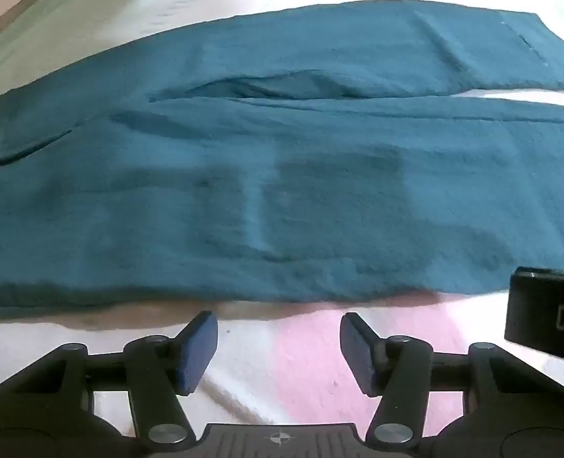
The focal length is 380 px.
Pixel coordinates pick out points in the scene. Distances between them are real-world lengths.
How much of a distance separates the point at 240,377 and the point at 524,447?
0.18 metres

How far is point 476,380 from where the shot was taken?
74 millimetres

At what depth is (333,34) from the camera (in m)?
0.41

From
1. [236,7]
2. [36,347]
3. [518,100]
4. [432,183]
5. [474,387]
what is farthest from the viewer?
[236,7]

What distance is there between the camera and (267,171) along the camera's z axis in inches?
11.37

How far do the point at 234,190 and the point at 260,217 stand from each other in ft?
0.10

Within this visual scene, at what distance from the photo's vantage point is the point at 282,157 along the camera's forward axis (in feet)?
0.97

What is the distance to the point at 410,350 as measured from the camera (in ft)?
0.30

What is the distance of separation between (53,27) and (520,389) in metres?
0.74

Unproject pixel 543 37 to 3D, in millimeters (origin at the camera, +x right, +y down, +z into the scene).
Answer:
(398, -293, 427)

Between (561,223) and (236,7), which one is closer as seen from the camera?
(561,223)

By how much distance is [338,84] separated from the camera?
0.33m

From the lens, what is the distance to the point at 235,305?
0.771ft

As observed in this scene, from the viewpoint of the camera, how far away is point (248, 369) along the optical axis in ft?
0.69

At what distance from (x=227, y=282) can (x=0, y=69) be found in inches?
21.50

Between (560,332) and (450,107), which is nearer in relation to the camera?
(560,332)

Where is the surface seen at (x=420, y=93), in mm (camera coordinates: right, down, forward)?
(135, -133, 342)

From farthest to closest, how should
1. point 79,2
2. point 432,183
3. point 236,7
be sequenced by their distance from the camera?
1. point 79,2
2. point 236,7
3. point 432,183

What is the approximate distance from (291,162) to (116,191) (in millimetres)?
139

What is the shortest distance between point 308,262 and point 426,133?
0.16 metres

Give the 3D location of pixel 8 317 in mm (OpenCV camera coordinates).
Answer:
(-210, 67, 233)

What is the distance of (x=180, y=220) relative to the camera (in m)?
0.27

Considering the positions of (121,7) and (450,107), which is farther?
(121,7)
